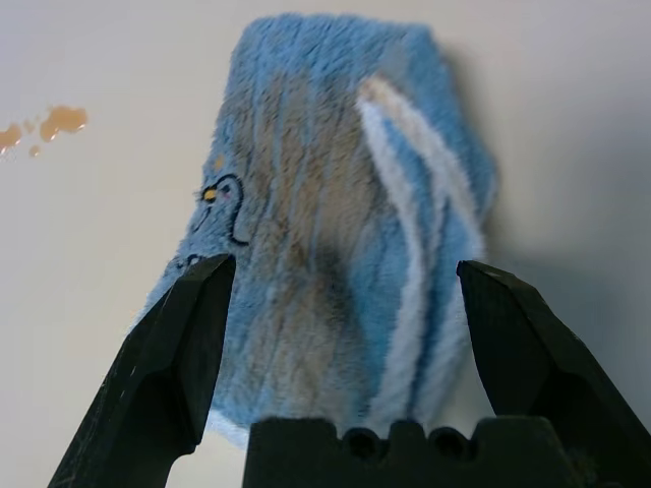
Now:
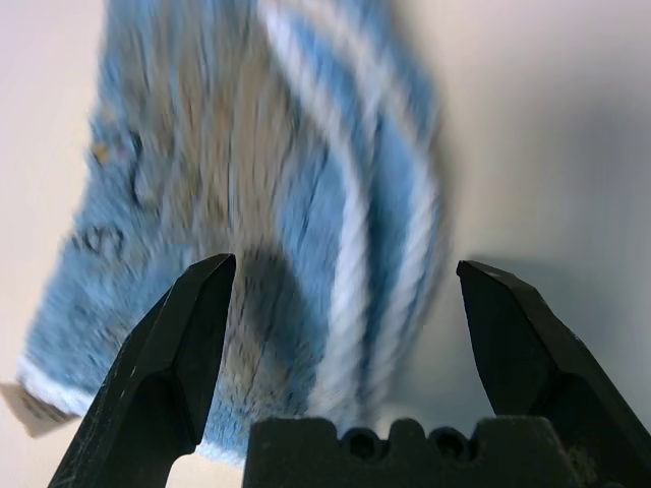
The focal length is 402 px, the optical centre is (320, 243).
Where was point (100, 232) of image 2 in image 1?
[198, 258]
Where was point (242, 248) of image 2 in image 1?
[316, 288]
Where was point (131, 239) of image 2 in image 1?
hidden
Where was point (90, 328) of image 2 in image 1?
hidden
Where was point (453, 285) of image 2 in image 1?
hidden
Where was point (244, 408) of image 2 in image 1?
hidden
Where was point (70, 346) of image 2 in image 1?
hidden
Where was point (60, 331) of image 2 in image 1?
hidden
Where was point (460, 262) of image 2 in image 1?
on the gripper
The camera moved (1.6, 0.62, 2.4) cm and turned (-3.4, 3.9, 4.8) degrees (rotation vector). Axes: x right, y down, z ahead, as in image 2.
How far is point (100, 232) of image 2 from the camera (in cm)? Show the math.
Match in image 1: (198, 258)
Lens distortion: small
With the camera's turn undone = (198, 258) rotated by (3.4, -3.9, -4.8) degrees = (168, 246)
Shift in x = 168 - 100 = 68 px
Pixels from centre = 168 - 320 = -152 px
Depth = (focal length · move right - pixels from centre · move ahead) / shift = (402 · 1.6 - (-152) · 2.4) / 68 = (643.2 - (-364.8)) / 68 = 1008 / 68 = 14.8 cm
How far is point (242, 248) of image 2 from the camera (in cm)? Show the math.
Match in image 1: (316, 288)
Lens distortion: small
With the camera's turn undone = (316, 288) rotated by (3.4, -3.9, -4.8) degrees = (291, 265)
Shift in x = 291 - 242 = 49 px
Pixels from centre = 291 - 320 = -29 px
Depth = (focal length · move right - pixels from centre · move ahead) / shift = (402 · 1.6 - (-29) · 2.4) / 49 = (643.2 - (-69.6)) / 49 = 712.8 / 49 = 14.5 cm
